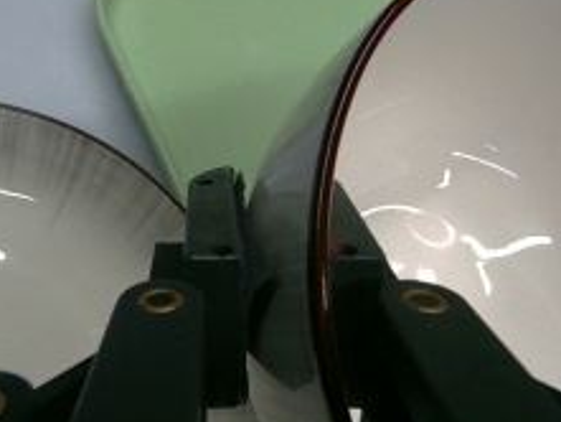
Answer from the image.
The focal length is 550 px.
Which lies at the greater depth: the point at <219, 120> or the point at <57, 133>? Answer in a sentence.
In this photo, of the point at <219, 120> and the point at <57, 133>, the more distant one is the point at <219, 120>.
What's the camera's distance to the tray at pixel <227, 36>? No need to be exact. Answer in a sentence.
The image puts the tray at pixel <227, 36> at a depth of 228 mm.
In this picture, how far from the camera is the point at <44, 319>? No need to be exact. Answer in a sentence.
The point at <44, 319> lies at roughly 165 mm from the camera.
